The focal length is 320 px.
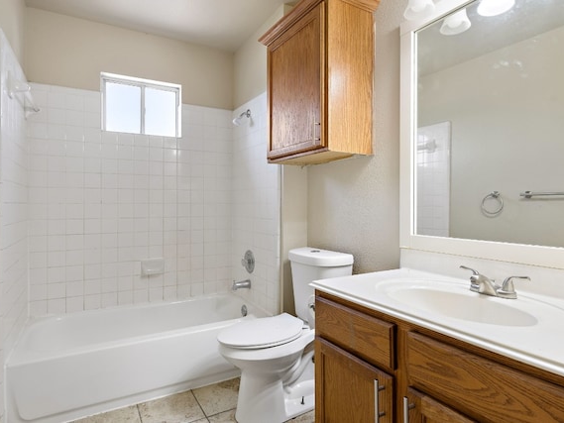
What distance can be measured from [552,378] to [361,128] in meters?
1.29

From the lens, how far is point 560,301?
3.41ft

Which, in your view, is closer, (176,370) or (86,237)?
(176,370)

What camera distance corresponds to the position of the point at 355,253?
6.13 ft

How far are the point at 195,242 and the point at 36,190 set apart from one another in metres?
1.25

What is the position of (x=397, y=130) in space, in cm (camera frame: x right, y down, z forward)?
(58, -41, 161)

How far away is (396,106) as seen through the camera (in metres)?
1.61

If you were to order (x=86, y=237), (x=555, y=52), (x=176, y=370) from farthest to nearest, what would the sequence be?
(x=86, y=237) > (x=176, y=370) > (x=555, y=52)

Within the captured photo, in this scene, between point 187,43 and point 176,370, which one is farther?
point 187,43

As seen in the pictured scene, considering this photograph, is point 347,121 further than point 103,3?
No

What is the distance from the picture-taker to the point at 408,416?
0.93 metres

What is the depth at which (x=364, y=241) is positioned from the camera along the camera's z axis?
181 centimetres

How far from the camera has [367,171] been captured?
178cm

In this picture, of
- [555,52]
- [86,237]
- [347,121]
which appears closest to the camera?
[555,52]

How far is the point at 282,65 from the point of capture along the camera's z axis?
190 cm

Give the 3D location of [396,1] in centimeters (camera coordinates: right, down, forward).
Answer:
(57, -105, 161)

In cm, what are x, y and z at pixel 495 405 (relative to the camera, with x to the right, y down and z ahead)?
(48, 44, 73)

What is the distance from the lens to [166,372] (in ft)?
6.43

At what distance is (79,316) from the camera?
2370 millimetres

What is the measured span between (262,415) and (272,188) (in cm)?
140

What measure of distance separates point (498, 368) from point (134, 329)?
2530mm

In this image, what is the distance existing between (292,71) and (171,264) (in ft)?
6.14

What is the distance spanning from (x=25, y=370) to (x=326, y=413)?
5.13 ft
